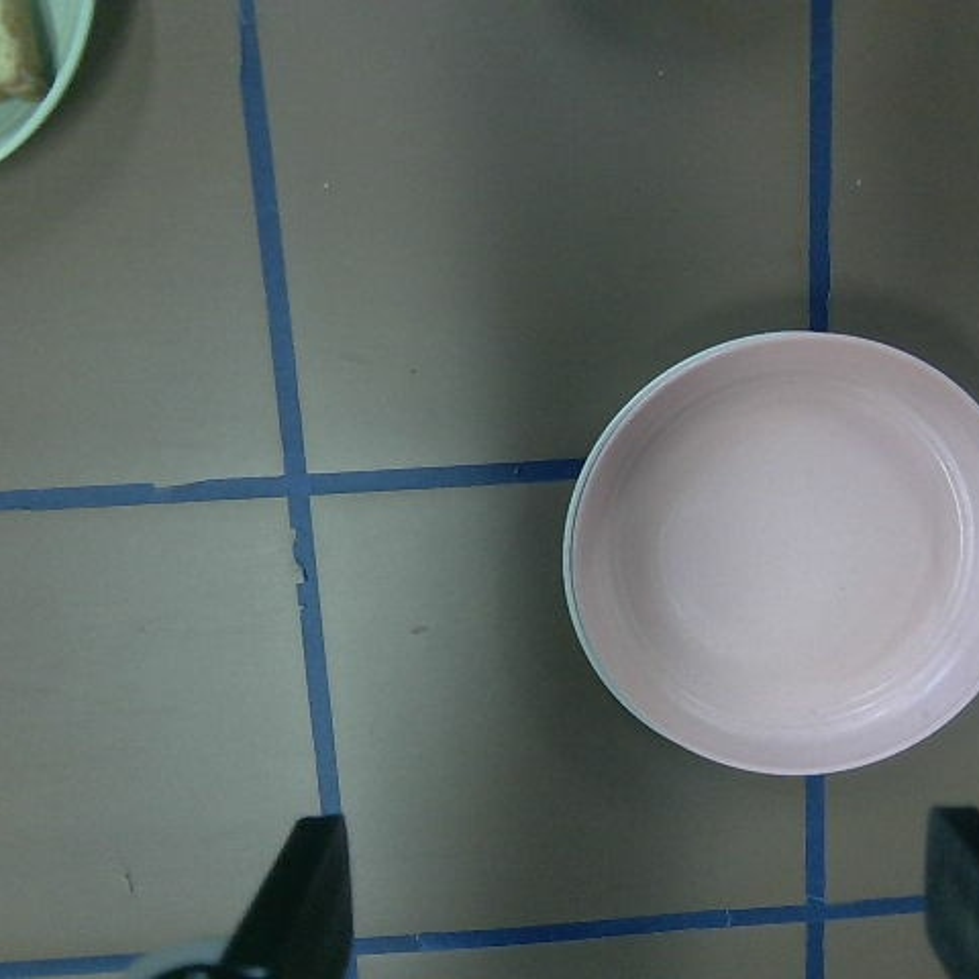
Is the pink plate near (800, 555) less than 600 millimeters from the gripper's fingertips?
Yes.
